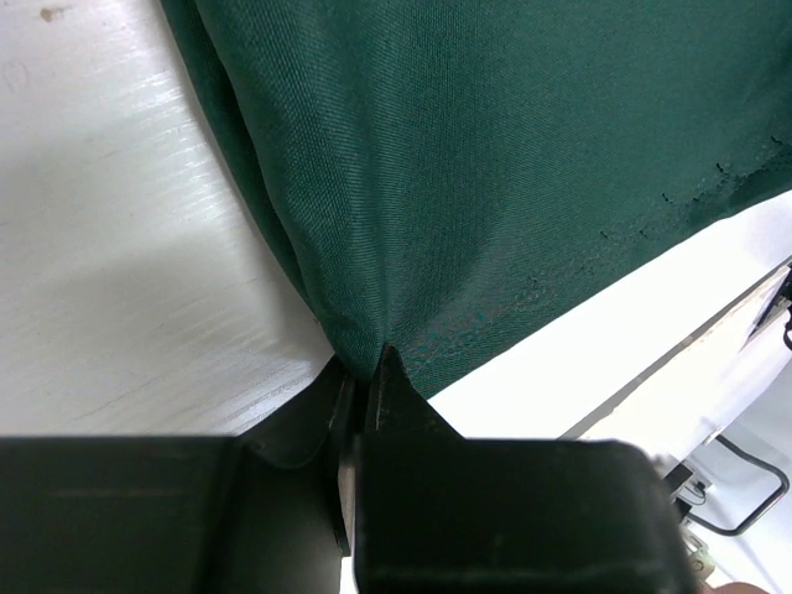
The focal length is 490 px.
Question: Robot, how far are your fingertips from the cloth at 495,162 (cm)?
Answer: Looks like 6.8 centimeters.

